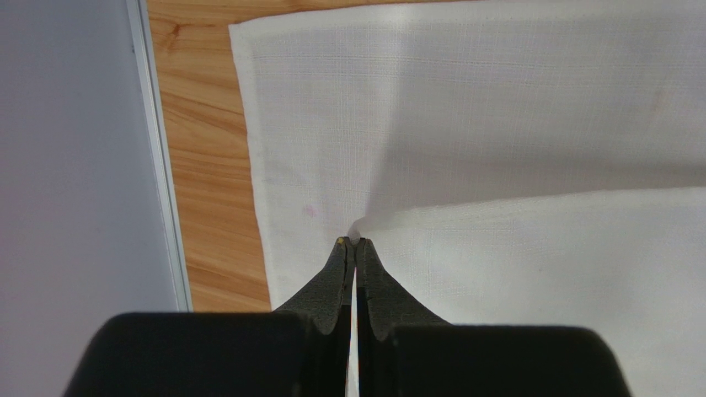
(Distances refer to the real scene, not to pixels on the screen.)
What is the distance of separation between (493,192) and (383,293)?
126mm

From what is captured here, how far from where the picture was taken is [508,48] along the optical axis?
0.535 feet

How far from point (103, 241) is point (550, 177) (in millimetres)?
308

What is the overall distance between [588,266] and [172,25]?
0.874ft

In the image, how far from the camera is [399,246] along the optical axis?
218 mm

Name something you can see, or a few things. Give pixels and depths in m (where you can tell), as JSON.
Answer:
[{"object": "metal rail", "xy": [158, 165]}, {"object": "napkin", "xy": [497, 107], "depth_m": 0.175}]

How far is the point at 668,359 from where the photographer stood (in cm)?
20.6

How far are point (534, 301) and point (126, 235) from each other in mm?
303

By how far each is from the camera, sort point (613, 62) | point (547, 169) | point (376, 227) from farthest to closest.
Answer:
point (376, 227) > point (547, 169) > point (613, 62)

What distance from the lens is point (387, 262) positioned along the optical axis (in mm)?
223

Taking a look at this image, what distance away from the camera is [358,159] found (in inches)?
8.09

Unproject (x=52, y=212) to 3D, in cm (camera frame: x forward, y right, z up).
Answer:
(23.3, -20.2, -0.7)

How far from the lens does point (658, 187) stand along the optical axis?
6.68 inches

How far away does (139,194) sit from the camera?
11.38 inches

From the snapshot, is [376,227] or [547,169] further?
[376,227]

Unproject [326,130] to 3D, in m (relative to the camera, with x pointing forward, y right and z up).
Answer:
(0.203, -0.018, 0.041)

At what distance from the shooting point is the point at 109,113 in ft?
0.82

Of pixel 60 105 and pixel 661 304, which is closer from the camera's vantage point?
pixel 661 304
